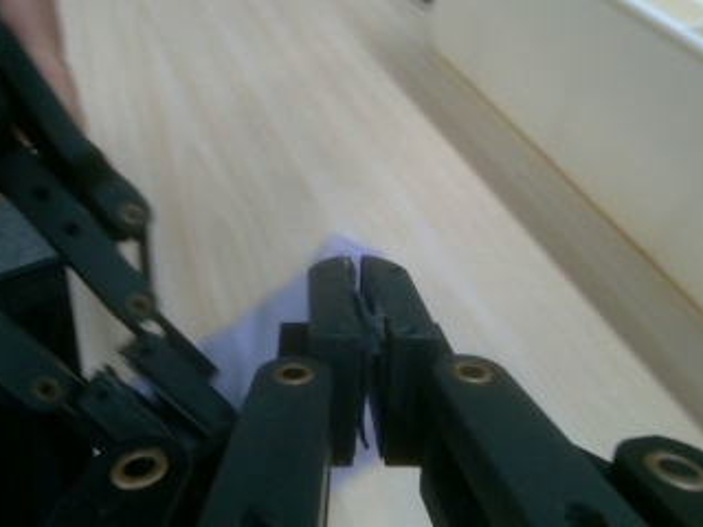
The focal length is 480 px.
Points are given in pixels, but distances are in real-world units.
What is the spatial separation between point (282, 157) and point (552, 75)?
0.116m

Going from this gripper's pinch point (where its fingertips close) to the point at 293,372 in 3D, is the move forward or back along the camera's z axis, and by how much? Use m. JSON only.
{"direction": "back", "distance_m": 0.047}

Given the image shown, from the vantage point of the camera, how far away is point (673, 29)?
0.138 m

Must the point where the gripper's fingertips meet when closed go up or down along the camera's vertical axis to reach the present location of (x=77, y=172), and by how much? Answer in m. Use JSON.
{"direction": "up", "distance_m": 0.028}

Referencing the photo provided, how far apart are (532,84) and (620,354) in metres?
0.110

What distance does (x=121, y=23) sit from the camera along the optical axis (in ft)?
0.939

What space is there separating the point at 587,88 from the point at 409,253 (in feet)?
0.279

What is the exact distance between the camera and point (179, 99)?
24.7cm

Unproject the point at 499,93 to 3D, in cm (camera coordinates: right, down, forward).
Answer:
(6.7, -7.8, 22.4)

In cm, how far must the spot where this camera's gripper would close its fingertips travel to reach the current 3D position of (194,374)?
4.5

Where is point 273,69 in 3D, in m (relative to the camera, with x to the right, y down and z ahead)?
(-0.043, -0.107, 0.258)

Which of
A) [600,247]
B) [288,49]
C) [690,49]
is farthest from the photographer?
[288,49]

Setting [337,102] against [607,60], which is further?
[337,102]

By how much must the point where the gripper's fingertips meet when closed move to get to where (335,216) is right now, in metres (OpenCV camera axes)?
(-0.006, -0.027, 0.091)

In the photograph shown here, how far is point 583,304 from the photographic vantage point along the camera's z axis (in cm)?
18.0

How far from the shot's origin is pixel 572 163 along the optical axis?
200 mm

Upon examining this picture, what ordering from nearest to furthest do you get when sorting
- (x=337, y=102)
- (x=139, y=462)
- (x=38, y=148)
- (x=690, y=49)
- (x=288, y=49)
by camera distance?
(x=139, y=462) → (x=38, y=148) → (x=690, y=49) → (x=337, y=102) → (x=288, y=49)

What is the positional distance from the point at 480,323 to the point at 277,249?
0.273 ft

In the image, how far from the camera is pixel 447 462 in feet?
0.205

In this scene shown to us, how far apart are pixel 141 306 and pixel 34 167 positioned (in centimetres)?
4.1

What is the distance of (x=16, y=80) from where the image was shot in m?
0.097

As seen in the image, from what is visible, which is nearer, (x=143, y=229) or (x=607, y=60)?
(x=143, y=229)

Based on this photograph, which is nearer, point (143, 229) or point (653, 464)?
point (653, 464)

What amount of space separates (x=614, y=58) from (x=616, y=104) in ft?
0.050

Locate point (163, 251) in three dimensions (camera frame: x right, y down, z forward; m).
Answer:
(-0.080, -0.005, 0.195)

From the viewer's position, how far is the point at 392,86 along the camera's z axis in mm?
248

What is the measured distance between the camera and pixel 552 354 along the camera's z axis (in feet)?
0.559
